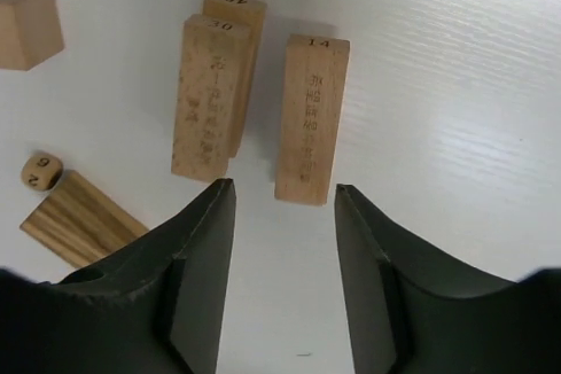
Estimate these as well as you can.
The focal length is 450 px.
Question: If the loose cube located at x=6, y=25 got shoved away from the wood block tower, would it move to the right from the camera's view?
Answer: no

Question: Scanning the image right to left, which of the wood block tower or the loose cube located at x=6, y=25 would the arm reach last?
Answer: the loose cube

